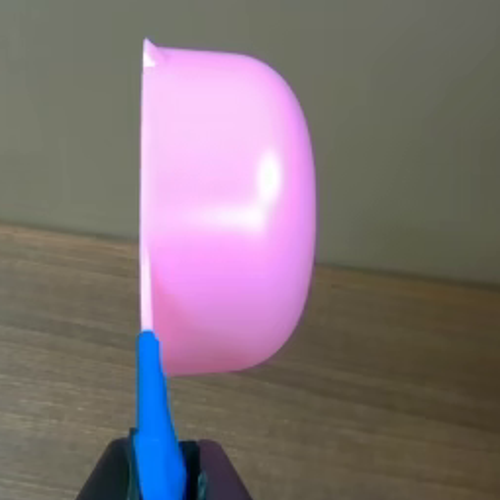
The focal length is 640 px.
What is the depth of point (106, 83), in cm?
42.6
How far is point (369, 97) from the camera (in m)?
0.414
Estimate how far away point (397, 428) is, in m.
0.426
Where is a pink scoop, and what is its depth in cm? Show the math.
Position in the image: (224, 138)
Edges: (142, 207), (314, 207)
Size in pixels = 314 - 142 = 172 px
Physical size ≈ 3.1 cm
Depth = focal length × physical size / size in pixels = 640 × 3.1 / 172 = 11.5 cm
